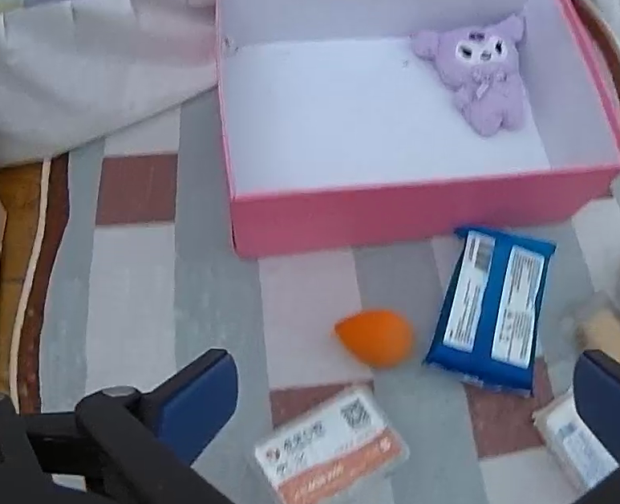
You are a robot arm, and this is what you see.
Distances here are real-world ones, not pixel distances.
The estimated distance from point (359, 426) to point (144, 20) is 34.9 cm.
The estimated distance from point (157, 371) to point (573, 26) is 42.0 cm.
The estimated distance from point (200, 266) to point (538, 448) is 28.6 cm.
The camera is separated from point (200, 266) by 45.3 cm.
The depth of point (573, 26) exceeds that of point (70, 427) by 34.4 cm.
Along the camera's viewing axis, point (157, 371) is 41.4 cm out.
